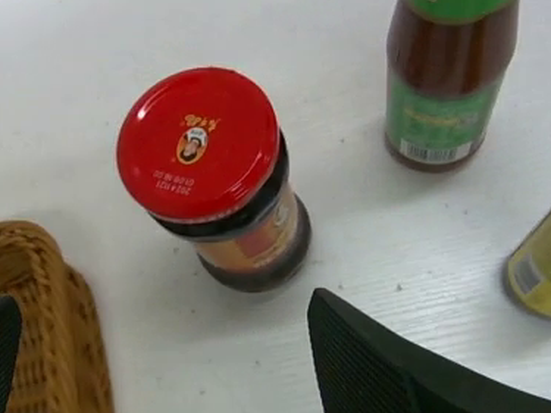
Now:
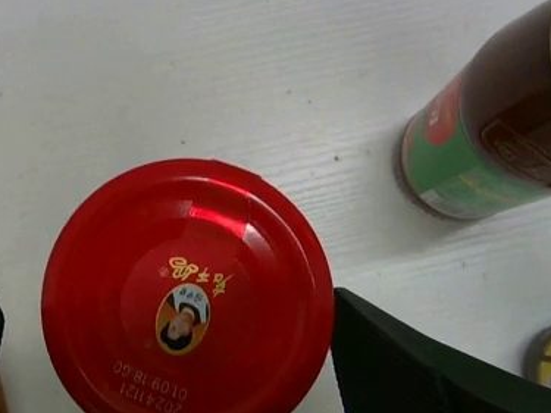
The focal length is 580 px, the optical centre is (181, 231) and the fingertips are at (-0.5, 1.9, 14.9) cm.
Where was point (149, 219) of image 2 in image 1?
[175, 97]
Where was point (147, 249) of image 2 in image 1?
[174, 113]
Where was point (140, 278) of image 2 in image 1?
[170, 128]
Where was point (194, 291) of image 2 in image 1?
[198, 130]
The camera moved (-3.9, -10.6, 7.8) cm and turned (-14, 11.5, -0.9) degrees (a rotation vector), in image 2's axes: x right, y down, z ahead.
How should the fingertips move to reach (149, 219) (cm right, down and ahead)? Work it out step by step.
Match in image 1: (175, 97)
Lens distortion: small
With the camera's turn undone = (175, 97) rotated by (14, -11.5, 0.9) degrees = (53, -72)
Disparity in y = -72 − 219 = -291 px
Pixels from centre = -72 − 231 = -303 px
Depth = (focal length × move down − pixels from centre × move ahead) / disparity = (580 × (-10.6) − (-303) × 7.8) / (-291) = (-6148 − (-2363.4)) / (-291) = -3784.6 / (-291) = 13.0 cm
Right of the camera = (x − centre x) × depth / focal length = (149 − 181) × 13.0 / 580 = -0.7 cm
Down from the camera = (y − centre y) × depth / focal length = (219 − 231) × 13.0 / 580 = -0.3 cm
Offset = (right, down, depth) − fingertips = (-0.7, -0.3, 13.0) − (-0.5, 1.9, 14.9) = (-0.2, -2.2, -1.9) cm
Between the fingers? no
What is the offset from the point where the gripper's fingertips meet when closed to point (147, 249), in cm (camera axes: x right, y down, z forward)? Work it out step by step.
Match in image 1: (174, 113)
Lens distortion: small
With the camera's turn undone = (174, 113) rotated by (14, -11.5, 0.9) degrees = (53, -52)
Disparity in y = -52 − 249 = -301 px
Pixels from centre = -52 − 231 = -283 px
Depth = (focal length × move down − pixels from centre × move ahead) / disparity = (580 × (-10.6) − (-283) × 7.8) / (-301) = (-6148 − (-2207.4)) / (-301) = -3940.6 / (-301) = 13.1 cm
Right of the camera = (x − centre x) × depth / focal length = (147 − 181) × 13.1 / 580 = -0.8 cm
Down from the camera = (y − centre y) × depth / focal length = (249 − 231) × 13.1 / 580 = 0.4 cm
Offset = (right, down, depth) − fingertips = (-0.8, 0.4, 13.1) − (-0.5, 1.9, 14.9) = (-0.3, -1.5, -1.8) cm
Between the fingers? no
